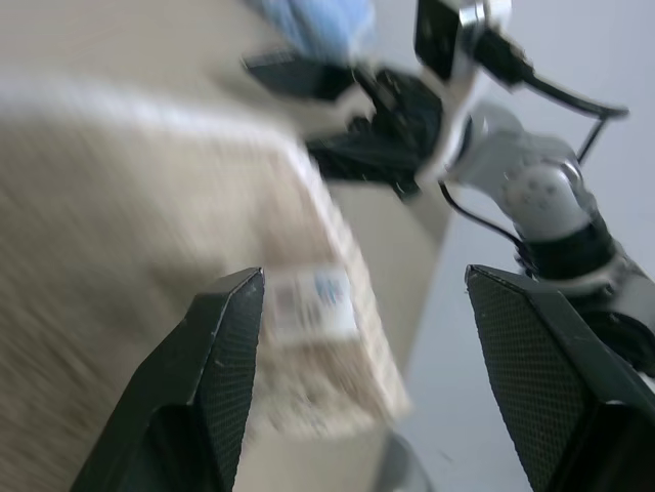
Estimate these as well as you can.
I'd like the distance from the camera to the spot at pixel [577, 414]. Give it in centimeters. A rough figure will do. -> 6
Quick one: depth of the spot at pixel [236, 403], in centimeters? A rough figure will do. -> 8
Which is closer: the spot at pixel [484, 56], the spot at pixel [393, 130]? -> spot at pixel [484, 56]
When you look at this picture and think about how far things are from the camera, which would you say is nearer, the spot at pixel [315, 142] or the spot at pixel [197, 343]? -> spot at pixel [197, 343]
